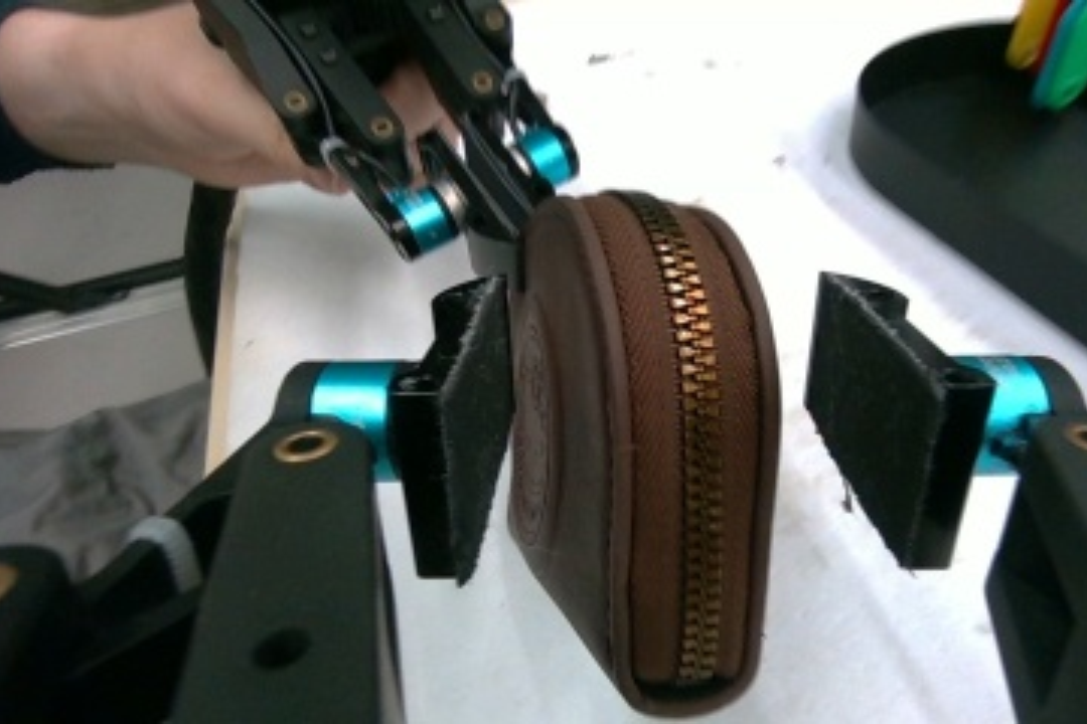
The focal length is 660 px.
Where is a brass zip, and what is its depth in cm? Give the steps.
Location: (674, 251)
Opposite edges: (662, 205), (715, 672)
Span in pixels = sqrt((715 - 662)**2 + (672 - 205)**2) = 470 px
Actual span ~ 7.4 cm
Depth = focal length * actual span / span in pixels = 660 * 7.4 / 470 = 10.4 cm
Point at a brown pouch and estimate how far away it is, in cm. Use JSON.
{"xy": [644, 339], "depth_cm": 9.3}
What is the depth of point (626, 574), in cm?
9.6
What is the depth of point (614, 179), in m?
0.321
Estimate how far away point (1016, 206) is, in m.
0.274
